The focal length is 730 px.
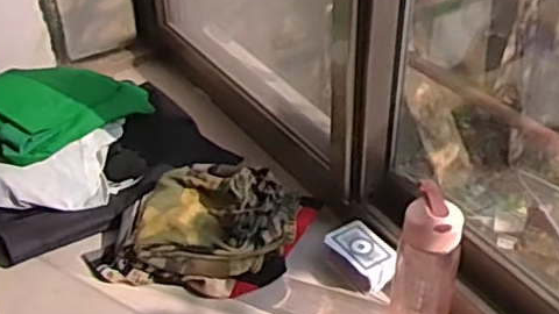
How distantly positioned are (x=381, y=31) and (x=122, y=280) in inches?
17.12

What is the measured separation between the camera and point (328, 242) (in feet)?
3.016

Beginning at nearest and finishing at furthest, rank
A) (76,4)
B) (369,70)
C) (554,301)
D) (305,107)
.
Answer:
(554,301), (369,70), (305,107), (76,4)

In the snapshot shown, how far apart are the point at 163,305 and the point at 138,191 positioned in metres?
0.193

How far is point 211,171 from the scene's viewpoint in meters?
0.985

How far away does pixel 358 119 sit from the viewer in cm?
91.3

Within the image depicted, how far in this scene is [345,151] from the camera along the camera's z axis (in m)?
0.943

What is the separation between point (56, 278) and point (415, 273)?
45.2cm

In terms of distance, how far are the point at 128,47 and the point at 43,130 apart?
419 mm

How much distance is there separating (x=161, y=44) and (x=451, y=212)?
776mm

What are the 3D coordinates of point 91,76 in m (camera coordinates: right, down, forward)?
(-0.285, -0.122, 1.109)

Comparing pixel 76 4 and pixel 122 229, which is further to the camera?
pixel 76 4

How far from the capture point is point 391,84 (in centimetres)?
90.6

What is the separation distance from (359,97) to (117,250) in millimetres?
358

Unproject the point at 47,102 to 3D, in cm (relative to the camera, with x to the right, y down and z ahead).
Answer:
(-32.4, -7.5, 101.9)

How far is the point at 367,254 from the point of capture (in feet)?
2.995

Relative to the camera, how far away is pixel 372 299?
2.940 ft

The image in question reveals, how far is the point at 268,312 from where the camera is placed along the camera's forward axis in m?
0.884

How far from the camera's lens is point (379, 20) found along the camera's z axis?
0.839m

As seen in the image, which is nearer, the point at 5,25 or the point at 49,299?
the point at 49,299

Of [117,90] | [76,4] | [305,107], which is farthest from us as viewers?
[76,4]

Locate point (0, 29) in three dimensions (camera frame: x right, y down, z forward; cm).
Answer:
(-44.9, -20.5, 118.1)

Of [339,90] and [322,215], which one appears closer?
[339,90]
